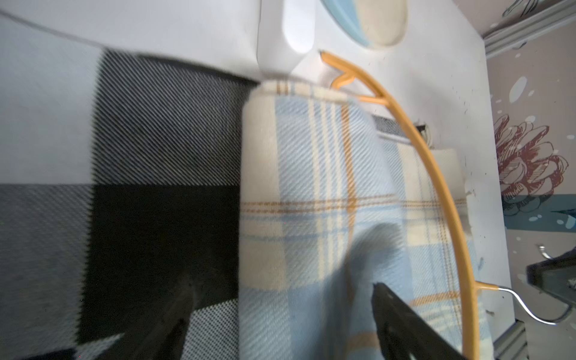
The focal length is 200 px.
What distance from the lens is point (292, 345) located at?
0.364 feet

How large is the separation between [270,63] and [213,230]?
0.437 feet

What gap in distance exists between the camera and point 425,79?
13.99 inches

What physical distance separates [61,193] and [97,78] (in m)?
0.062

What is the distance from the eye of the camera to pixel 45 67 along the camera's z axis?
0.344 ft

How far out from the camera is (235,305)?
0.464 feet

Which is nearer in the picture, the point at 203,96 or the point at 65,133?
the point at 65,133

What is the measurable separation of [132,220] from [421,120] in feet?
1.296

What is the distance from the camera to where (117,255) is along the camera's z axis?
0.363ft

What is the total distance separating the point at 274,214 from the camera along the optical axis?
4.54 inches

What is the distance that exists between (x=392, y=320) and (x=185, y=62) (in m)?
0.176

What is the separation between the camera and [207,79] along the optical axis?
145mm

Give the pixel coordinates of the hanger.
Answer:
[436, 175]

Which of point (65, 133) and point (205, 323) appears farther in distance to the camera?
point (205, 323)

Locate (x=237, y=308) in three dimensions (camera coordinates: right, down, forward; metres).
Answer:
(-0.033, 0.087, 0.142)

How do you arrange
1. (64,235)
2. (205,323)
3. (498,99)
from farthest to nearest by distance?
(498,99)
(205,323)
(64,235)

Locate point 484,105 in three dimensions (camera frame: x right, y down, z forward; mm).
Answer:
(522, -171, 526)

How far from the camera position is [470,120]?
46.0cm

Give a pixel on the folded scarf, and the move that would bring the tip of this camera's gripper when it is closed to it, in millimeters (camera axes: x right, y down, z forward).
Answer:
(311,187), offset (16, -44, 27)
